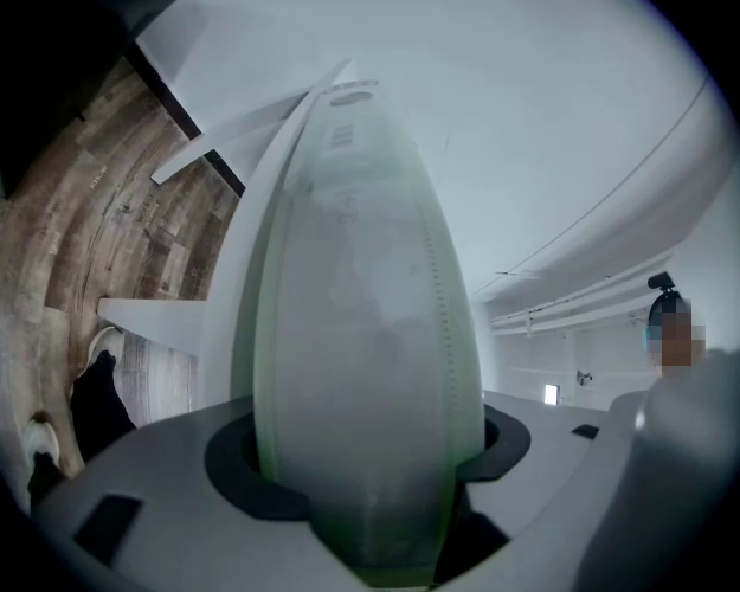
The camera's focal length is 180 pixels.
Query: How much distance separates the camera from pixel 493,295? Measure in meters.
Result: It's about 2.238 m away.
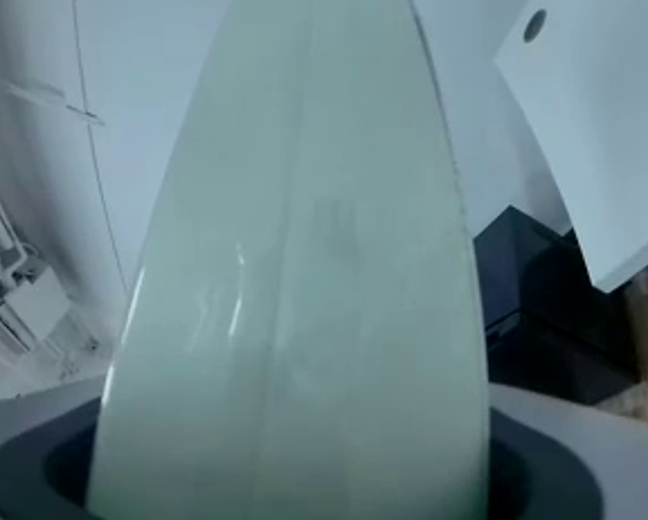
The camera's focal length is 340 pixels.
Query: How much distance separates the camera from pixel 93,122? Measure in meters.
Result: It's about 1.292 m away.
